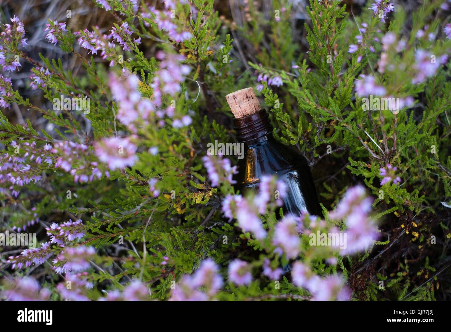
Where along the depth axis is the purple heather flower located at 356,219, counting from the camera? Answer: Roughly 249 millimeters.
How wide does the hand have to open to take the brown glass bottle located at 273,161? Answer: Roughly 53 millimeters.
How wide is the purple heather flower located at 356,219 where the fingers would close on it? Answer: Roughly 23 millimeters.
Which lies at a shorter distance from the camera: the brown glass bottle located at 273,161 or the pink flower located at 320,284? Answer: The pink flower.
